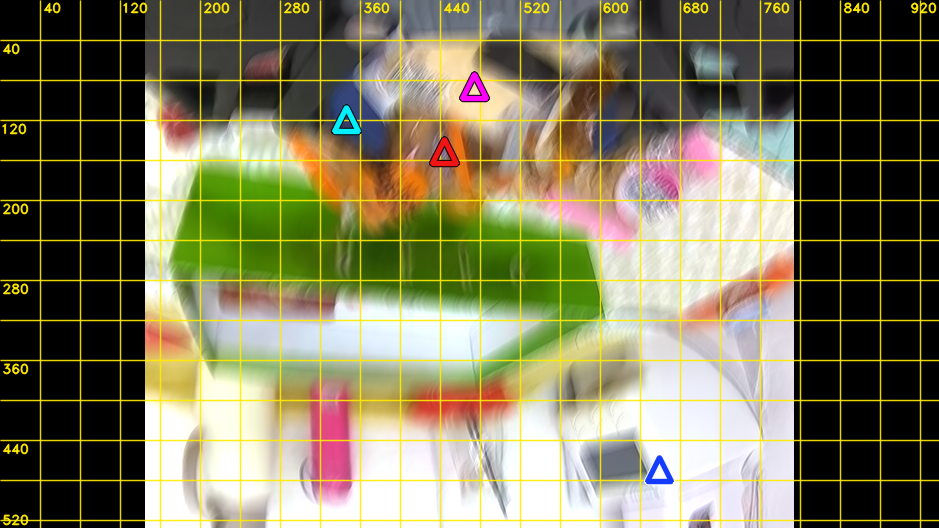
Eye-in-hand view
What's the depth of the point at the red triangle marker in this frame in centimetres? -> 19.6
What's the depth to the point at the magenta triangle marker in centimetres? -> 15.0
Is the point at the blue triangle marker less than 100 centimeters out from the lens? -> Yes
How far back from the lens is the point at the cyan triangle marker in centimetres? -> 10.9
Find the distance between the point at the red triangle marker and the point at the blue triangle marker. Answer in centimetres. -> 69.5
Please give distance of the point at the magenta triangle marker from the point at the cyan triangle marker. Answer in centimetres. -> 6.0
